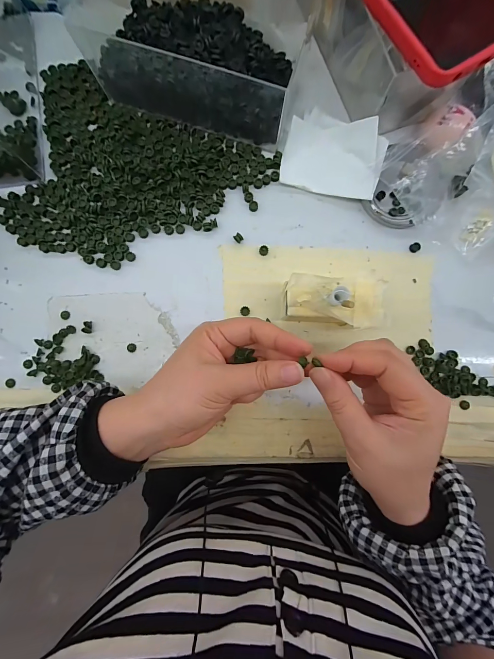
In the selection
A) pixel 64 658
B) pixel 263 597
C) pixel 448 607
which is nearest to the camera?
pixel 64 658

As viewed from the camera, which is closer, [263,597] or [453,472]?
[263,597]

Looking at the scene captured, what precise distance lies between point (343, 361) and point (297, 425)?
0.347 feet

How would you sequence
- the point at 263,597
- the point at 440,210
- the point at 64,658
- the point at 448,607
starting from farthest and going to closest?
the point at 440,210
the point at 448,607
the point at 263,597
the point at 64,658

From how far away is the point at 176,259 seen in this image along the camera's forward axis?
28.1 centimetres

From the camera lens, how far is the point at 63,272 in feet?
0.914

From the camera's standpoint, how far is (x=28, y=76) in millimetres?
291

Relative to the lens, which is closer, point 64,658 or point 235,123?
point 64,658

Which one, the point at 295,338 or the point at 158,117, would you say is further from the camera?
the point at 158,117

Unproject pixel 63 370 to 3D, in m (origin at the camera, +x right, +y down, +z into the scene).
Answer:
(-0.164, 0.037, 0.264)

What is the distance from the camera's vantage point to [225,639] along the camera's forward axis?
159 millimetres

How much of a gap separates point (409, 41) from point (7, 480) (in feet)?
1.339

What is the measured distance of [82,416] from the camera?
0.648ft

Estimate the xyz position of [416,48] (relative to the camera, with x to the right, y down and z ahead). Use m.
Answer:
(0.120, -0.199, 0.210)

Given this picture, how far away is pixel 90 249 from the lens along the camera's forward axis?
27.5 cm

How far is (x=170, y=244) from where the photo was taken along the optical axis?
282mm

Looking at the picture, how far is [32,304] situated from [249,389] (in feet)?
0.743

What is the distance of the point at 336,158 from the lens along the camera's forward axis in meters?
0.275

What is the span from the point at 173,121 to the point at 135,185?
0.076 m

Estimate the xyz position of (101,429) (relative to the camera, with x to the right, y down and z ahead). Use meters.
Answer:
(-0.098, 0.068, 0.199)

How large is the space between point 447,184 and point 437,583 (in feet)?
1.098

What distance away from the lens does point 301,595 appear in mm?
187

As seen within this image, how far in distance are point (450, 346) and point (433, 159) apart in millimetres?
167
